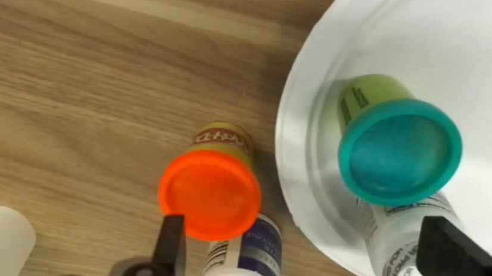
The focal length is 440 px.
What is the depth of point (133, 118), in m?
0.26
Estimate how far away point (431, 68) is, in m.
0.22
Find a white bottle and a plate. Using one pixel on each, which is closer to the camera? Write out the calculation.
White bottle: pixel (244, 259), depth ≈ 24.0 cm
Plate: pixel (472, 24), depth ≈ 20.5 cm
Compare the depths: 20.5 < 24.0
Closer to the camera: plate
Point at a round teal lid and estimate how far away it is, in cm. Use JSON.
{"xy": [400, 149], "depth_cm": 18.7}
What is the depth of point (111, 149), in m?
0.27
